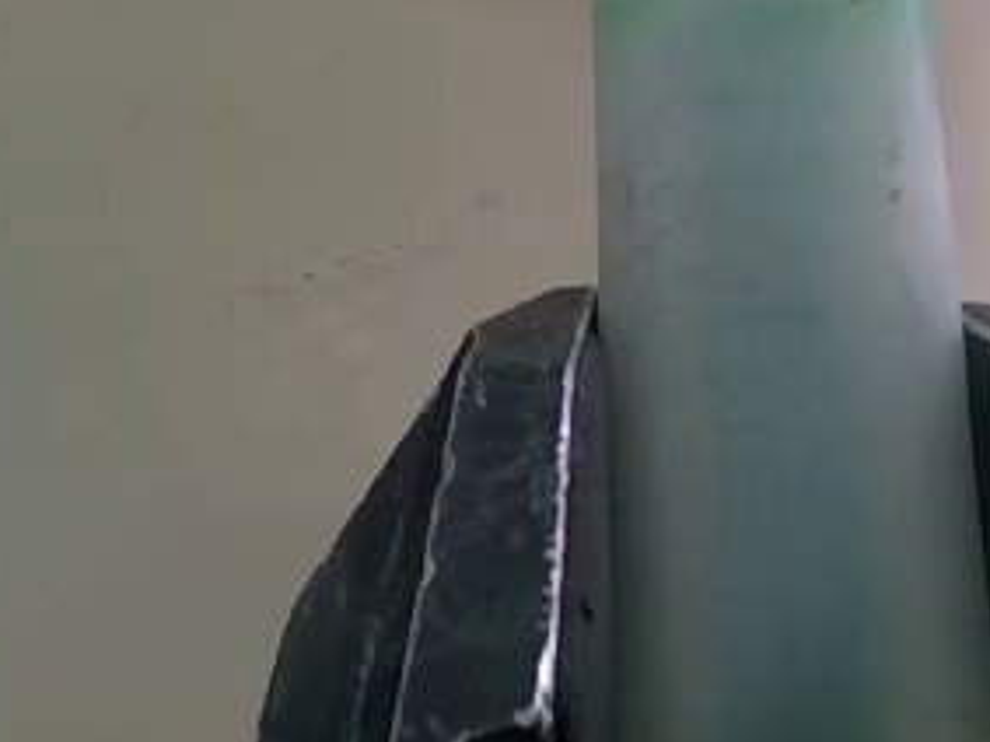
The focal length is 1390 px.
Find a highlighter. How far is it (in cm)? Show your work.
Position in the image: (739, 82)
Endpoints: (599, 321), (959, 311)
Apparent size = √((959 - 599)² + (321 - 311)²) = 360 px
Real size ≈ 2.3 cm
Distance = focal length · real size / apparent size = 1390 · 2.3 / 360 = 8.9 cm
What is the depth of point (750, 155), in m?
0.087
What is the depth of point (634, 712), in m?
0.078
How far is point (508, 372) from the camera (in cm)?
7.9
